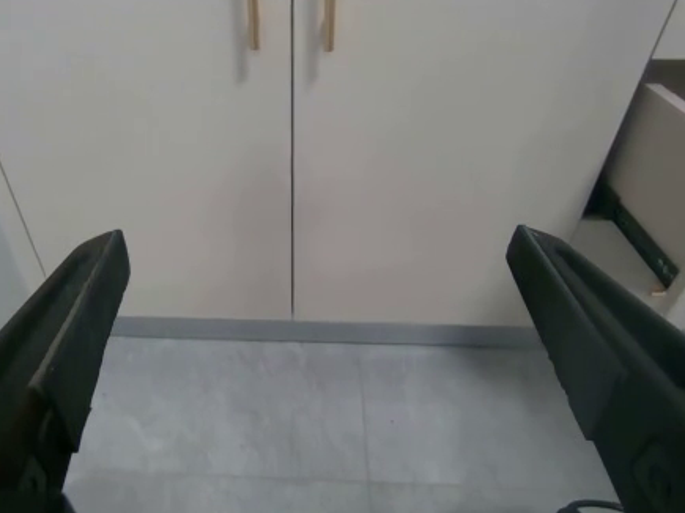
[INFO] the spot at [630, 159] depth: 67.4 centimetres
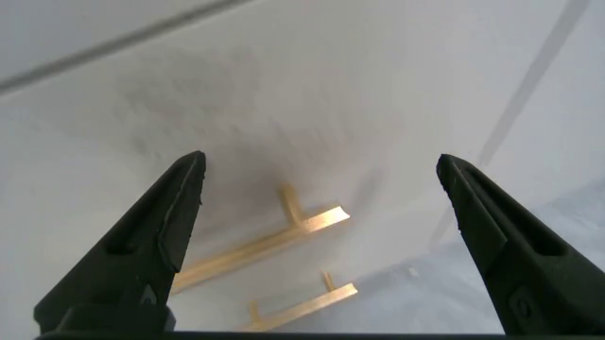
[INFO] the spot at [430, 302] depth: 51.0 centimetres
